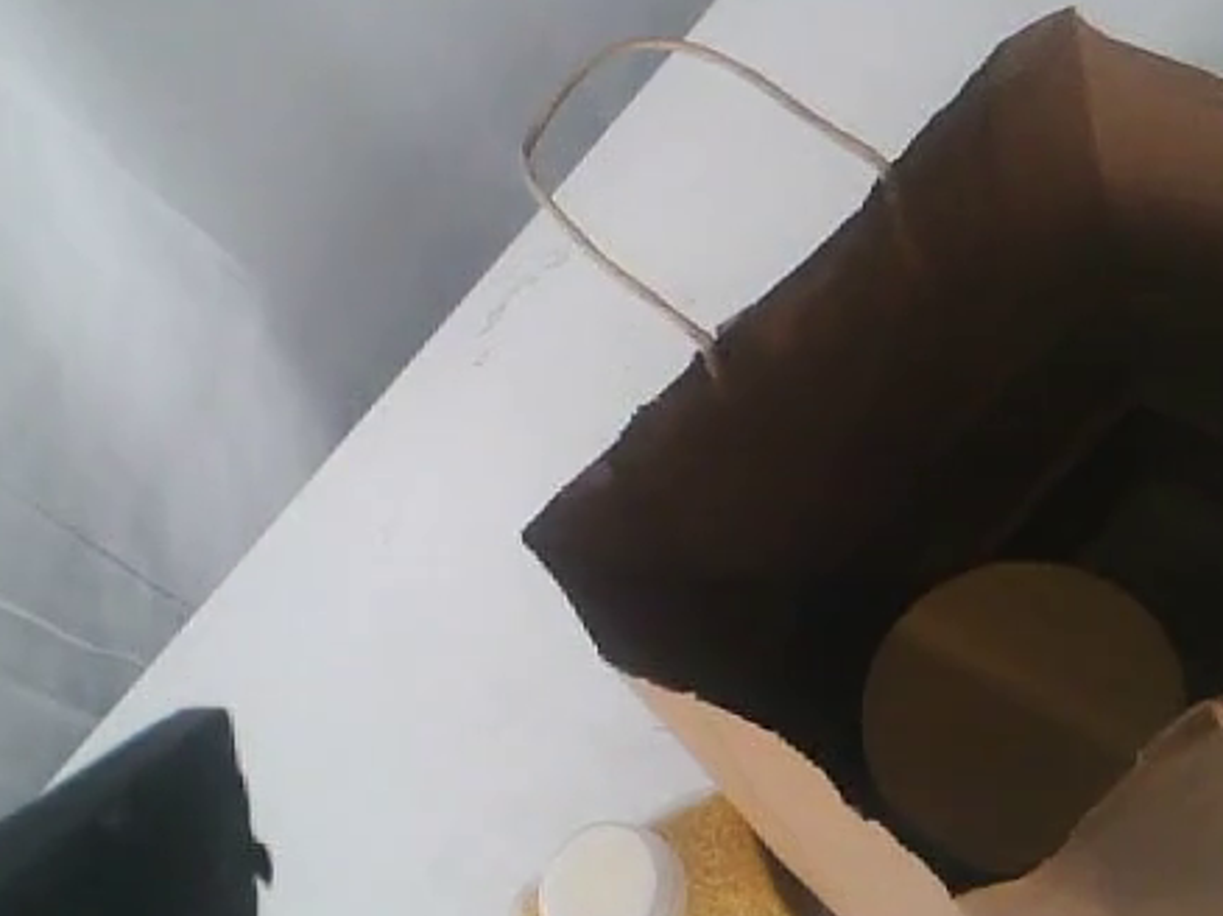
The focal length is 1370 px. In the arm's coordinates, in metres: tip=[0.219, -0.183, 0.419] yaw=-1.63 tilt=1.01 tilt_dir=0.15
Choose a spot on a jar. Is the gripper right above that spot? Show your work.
Jar: pixel (1028, 719)
Going straight down, the gripper lands: below the image
Offset right in the image ≈ -0.009 m
Offset up in the image ≈ 0.119 m
Image right, in the arm's axes = (cos(yaw), sin(yaw)) = (cos(-1.63), sin(-1.63)) = (-0.059, -0.998)
Image up, in the arm's axes = (-sin(yaw), cos(yaw)) = (0.998, -0.059)
Move = offset right × image right + offset up × image up = -0.009 × (-0.059, -0.998) + 0.119 × (0.998, -0.059) = (0.119, 0.002) m
New position = tip + move = (0.219, -0.183) + (0.119, 0.002) = (0.338, -0.181) m
Length of the move = √(0.119² + 0.002²) = 0.119 m
Lined up (within 0.02 m)? 0.119 ≥ 0.02, so no
